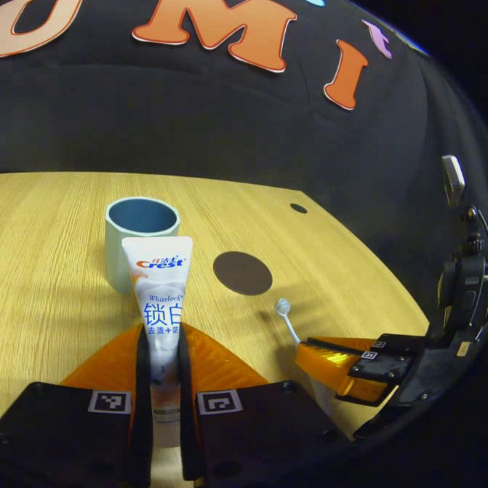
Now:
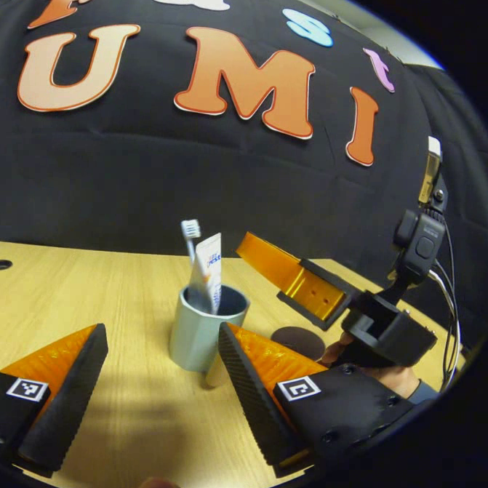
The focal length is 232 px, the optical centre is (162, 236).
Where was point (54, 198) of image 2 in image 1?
[15, 130]
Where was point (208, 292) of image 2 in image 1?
moved
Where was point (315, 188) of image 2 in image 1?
[285, 119]
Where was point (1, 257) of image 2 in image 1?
out of view
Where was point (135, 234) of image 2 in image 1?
[92, 157]
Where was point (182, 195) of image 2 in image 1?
[140, 116]
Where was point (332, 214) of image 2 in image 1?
[302, 148]
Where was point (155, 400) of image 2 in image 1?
[84, 312]
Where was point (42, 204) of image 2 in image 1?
[4, 137]
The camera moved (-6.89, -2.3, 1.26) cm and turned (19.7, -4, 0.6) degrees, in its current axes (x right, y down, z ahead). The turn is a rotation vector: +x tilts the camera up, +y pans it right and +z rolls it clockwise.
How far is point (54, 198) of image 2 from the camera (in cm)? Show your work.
Match in image 1: (15, 130)
Lens distortion: too large to triangulate
Estimated depth ≈ 52.7 cm
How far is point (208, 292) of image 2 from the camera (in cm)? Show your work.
Match in image 1: it moved, so can't triangulate
Estimated depth ≈ 23.3 cm
